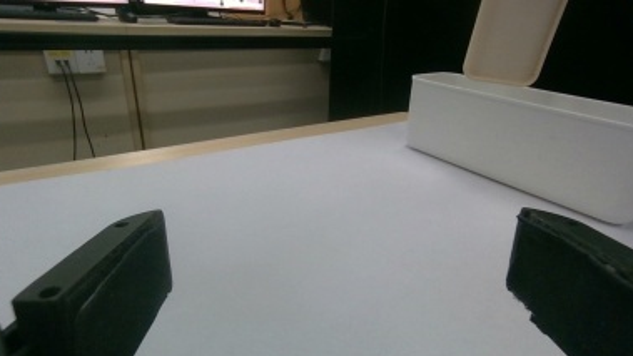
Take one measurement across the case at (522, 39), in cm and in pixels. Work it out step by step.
Physical span ~ 7.8 cm
Edge pixels: (475, 26), (549, 47)
Apparent span = sqrt((549 - 475)**2 + (47 - 26)**2) = 77 px
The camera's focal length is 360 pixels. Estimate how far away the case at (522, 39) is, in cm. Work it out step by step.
Depth = focal length * physical span / apparent span = 360 * 7.8 / 77 = 36.5 cm
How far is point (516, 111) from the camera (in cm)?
37.3
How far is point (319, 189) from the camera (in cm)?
37.5
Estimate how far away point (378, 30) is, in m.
1.380
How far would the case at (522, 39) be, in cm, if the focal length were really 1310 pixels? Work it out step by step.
Depth = focal length * physical span / apparent span = 1310 * 7.8 / 77 = 132.7 cm
